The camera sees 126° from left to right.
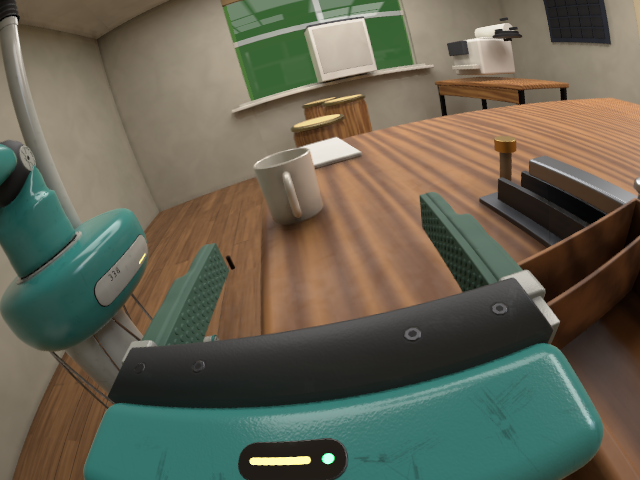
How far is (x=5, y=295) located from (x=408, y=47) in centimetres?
463.4

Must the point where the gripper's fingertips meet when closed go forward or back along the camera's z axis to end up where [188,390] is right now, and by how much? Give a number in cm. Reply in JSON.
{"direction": "back", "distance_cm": 9.6}

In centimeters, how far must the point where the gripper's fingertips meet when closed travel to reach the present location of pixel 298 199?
27.2

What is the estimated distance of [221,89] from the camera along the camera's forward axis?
3142mm

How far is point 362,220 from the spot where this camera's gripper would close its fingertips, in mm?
251

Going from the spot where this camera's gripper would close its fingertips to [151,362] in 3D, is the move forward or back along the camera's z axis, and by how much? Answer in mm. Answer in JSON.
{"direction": "back", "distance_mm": 87}

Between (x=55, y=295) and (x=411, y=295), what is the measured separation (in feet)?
1.565

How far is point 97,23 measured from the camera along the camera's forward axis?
2.028 metres

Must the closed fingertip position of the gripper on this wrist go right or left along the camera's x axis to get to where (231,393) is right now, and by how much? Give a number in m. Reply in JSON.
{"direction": "left", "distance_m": 0.018}

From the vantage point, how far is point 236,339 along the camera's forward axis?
0.224 ft

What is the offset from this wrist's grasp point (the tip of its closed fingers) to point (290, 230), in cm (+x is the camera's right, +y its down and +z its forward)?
(-4.2, -1.1, 27.2)

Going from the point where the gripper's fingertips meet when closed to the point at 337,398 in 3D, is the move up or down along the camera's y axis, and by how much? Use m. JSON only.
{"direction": "down", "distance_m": 0.033}

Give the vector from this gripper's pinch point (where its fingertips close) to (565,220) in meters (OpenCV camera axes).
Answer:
(0.251, -0.017, 0.070)

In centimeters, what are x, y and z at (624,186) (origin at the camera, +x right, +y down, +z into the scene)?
(49.0, -8.6, 28.0)

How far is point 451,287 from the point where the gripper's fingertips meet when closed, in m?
0.159

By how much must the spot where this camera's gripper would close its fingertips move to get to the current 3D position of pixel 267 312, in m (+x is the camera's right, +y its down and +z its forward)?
(-0.052, 0.076, 0.132)

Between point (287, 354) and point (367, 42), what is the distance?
12.249 feet

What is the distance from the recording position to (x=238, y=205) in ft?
9.591

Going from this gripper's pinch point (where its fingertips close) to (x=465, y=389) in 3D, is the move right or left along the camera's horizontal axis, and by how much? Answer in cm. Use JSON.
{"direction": "right", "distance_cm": 2.6}

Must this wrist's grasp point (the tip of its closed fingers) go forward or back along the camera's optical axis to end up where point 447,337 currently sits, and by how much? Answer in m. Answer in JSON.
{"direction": "back", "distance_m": 0.099}
